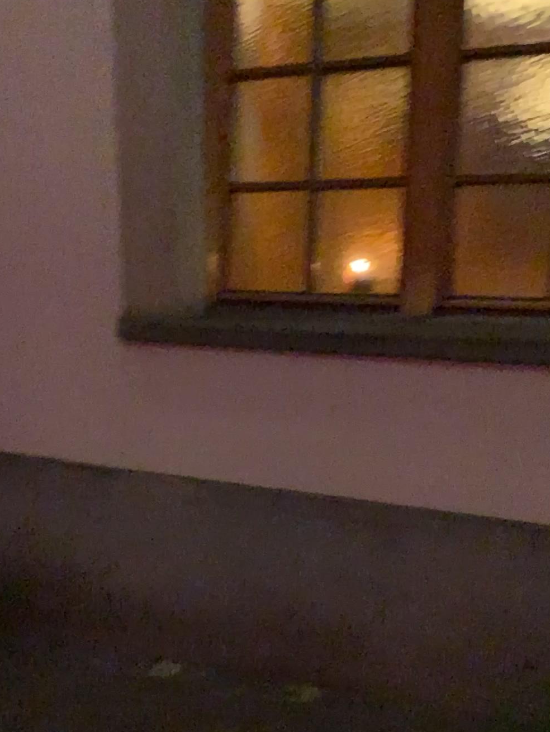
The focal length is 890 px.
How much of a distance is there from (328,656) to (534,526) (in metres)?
0.72

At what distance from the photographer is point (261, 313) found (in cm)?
263

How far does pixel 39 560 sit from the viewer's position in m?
2.94

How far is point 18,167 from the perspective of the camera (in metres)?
2.82

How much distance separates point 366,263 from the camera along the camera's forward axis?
2599 mm

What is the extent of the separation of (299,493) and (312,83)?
1181 millimetres

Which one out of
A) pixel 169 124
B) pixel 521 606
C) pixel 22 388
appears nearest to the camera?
pixel 521 606

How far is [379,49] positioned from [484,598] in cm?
152

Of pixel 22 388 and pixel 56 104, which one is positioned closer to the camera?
pixel 56 104

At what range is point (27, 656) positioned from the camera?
2801 mm

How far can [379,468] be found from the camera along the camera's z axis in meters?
2.41

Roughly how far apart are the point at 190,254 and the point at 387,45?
0.81 m

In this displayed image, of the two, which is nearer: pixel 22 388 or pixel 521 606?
pixel 521 606

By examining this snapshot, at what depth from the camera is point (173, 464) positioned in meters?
2.70

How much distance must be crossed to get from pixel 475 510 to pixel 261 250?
1006 millimetres

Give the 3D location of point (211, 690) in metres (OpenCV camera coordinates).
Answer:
(-0.18, 0.95, 2.53)

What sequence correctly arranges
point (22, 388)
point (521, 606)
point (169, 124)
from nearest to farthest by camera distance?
1. point (521, 606)
2. point (169, 124)
3. point (22, 388)

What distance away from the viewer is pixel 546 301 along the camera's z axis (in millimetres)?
2415

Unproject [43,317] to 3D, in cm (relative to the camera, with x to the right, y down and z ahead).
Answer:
(-74, -15, 284)

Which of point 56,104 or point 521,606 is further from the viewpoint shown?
point 56,104

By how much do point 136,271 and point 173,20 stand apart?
2.43 ft

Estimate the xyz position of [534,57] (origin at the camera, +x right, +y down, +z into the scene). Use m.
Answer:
(0.67, -0.80, 2.38)

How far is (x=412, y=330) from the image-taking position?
2391 mm
